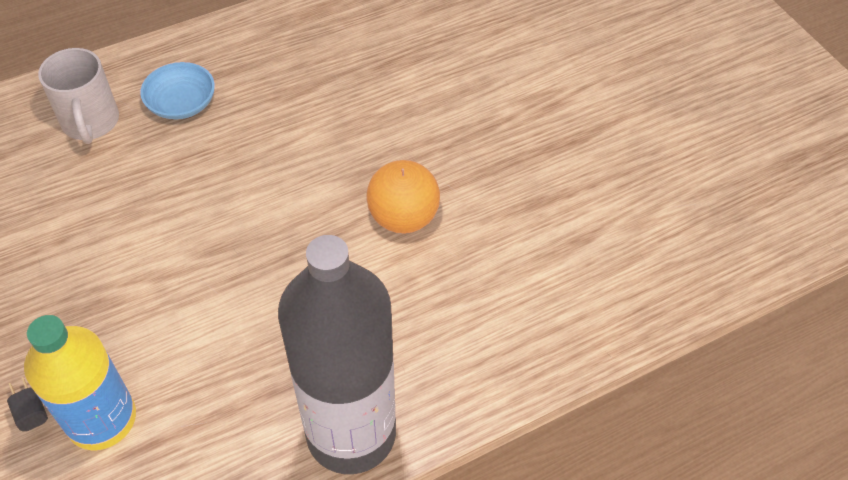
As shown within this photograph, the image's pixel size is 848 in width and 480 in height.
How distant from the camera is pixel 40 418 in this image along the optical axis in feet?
3.04

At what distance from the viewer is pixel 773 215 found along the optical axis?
3.576 ft

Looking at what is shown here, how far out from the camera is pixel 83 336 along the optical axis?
32.99 inches

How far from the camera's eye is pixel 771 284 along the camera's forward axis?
103.7 cm

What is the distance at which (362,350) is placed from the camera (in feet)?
2.38

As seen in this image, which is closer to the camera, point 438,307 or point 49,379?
point 49,379

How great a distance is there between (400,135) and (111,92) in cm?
34.7

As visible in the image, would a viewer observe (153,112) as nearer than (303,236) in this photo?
No

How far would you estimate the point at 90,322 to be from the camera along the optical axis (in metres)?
1.00

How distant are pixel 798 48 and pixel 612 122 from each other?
286mm

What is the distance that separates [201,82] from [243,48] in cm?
8.2

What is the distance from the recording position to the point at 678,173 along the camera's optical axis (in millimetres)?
1124

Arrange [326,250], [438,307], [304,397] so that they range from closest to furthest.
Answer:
[326,250]
[304,397]
[438,307]

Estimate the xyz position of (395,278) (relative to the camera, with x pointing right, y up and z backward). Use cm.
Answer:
(-3.1, -4.2, -103.8)

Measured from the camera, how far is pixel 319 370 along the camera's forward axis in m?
0.74

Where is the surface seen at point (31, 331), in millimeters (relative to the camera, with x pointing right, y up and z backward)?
(-326, -76, -800)

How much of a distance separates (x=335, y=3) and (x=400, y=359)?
0.54m
